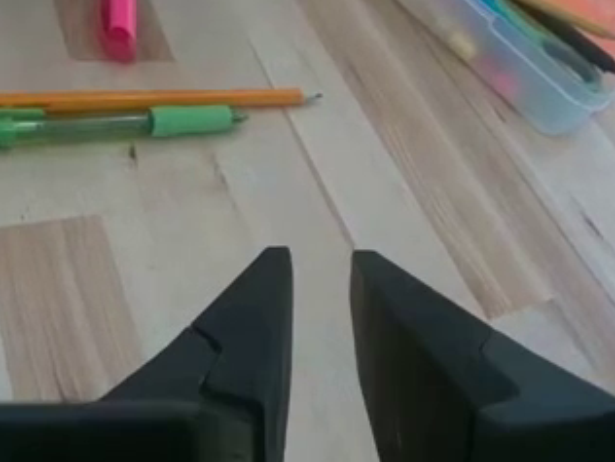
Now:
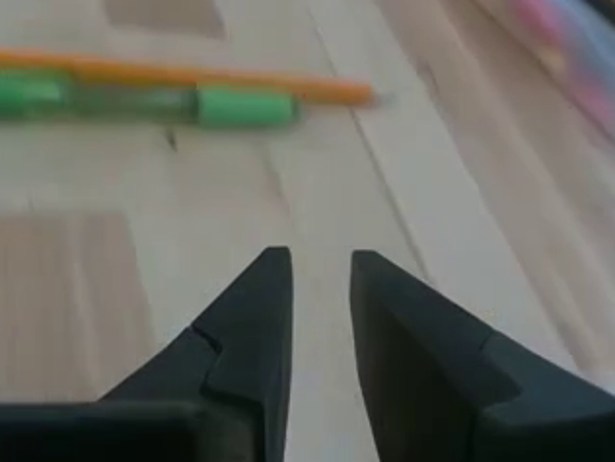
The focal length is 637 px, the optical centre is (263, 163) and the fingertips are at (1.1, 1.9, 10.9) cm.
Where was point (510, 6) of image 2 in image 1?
[422, 4]
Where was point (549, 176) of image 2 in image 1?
[461, 152]
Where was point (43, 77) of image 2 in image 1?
[21, 111]
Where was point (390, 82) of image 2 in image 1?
[317, 84]
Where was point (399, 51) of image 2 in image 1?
[326, 54]
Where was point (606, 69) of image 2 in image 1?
[508, 55]
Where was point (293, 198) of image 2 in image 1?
[238, 192]
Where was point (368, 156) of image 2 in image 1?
[301, 150]
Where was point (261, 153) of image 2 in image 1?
[208, 156]
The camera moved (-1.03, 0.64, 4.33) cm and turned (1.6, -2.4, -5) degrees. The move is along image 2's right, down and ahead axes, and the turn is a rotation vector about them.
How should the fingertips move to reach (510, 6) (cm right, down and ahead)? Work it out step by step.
Same point in image 1: (422, 4)
Lens distortion: small
Corrected for the turn = (422, 4) rotated by (-1.6, 2.4, 5) degrees = (462, 37)
Disparity in x = 462 - 510 = -48 px
Pixels from centre = 462 - 263 = 199 px
Depth = (focal length * move right - pixels from centre * move ahead) / disparity = (637 * (-1.03) - 199 * 4.33) / (-48) = (-656.11 - 861.67) / (-48) = -1517.78 / (-48) = 31.6 cm
Right of the camera = (x - centre x) * depth / focal length = (510 - 263) * 31.6 / 637 = 12.3 cm
Down from the camera = (y - centre y) * depth / focal length = (6 - 163) * 31.6 / 637 = -7.8 cm
Offset = (right, down, depth) - fingertips = (12.3, -7.8, 31.6) - (1.1, 1.9, 10.9) = (11.2, -9.7, 20.7) cm
Between the fingers? no
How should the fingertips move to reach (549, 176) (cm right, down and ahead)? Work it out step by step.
Same point in image 1: (461, 152)
Lens distortion: small
Corrected for the turn = (461, 152) rotated by (-1.6, 2.4, 5) degrees = (490, 188)
Disparity in x = 490 - 549 = -59 px
Pixels from centre = 490 - 263 = 227 px
Depth = (focal length * move right - pixels from centre * move ahead) / disparity = (637 * (-1.03) - 227 * 4.33) / (-59) = (-656.11 - 982.91) / (-59) = -1639.02 / (-59) = 27.8 cm
Right of the camera = (x - centre x) * depth / focal length = (549 - 263) * 27.8 / 637 = 12.5 cm
Down from the camera = (y - centre y) * depth / focal length = (176 - 163) * 27.8 / 637 = 0.6 cm
Offset = (right, down, depth) - fingertips = (12.5, 0.6, 27.8) - (1.1, 1.9, 10.9) = (11.4, -1.3, 16.9) cm
Between the fingers? no
